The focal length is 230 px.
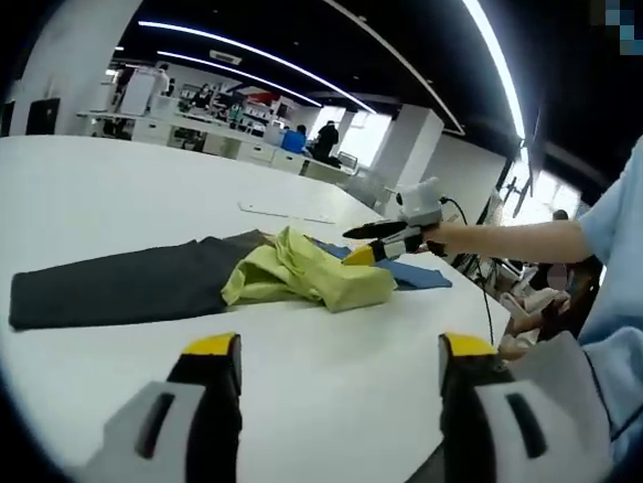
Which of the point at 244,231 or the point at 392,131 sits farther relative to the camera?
the point at 392,131

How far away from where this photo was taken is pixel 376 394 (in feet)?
0.700

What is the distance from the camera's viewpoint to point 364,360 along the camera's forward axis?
0.259 m

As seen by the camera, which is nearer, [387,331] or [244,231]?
[387,331]

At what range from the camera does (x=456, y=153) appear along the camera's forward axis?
4.275 m

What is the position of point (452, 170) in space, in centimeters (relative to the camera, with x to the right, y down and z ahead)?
(286.6, -157.6, 436.1)

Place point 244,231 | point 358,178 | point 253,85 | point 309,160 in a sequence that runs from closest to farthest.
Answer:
point 244,231
point 309,160
point 358,178
point 253,85

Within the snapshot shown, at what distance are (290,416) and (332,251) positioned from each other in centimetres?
36.6

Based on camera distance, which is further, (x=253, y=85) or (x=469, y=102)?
(x=253, y=85)

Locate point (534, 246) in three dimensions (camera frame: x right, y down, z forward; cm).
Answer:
(33.1, 0.9, 24.9)

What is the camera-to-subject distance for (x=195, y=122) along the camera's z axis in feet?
7.069

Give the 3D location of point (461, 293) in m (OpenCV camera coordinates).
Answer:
(0.412, 0.157, 0.586)

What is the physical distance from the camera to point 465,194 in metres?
4.153

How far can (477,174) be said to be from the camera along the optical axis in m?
3.973

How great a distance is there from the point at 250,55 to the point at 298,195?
17.706 feet

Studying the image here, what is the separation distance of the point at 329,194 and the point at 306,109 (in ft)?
18.634

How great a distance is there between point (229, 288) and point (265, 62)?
601.7cm

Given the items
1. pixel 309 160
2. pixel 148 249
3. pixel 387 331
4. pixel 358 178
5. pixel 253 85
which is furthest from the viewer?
pixel 253 85

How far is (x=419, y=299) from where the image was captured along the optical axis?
0.462 metres

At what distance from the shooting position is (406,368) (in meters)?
0.263

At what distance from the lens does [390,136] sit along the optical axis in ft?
14.025

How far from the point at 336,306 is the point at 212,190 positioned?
1.489 feet

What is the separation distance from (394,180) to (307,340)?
171.95 inches
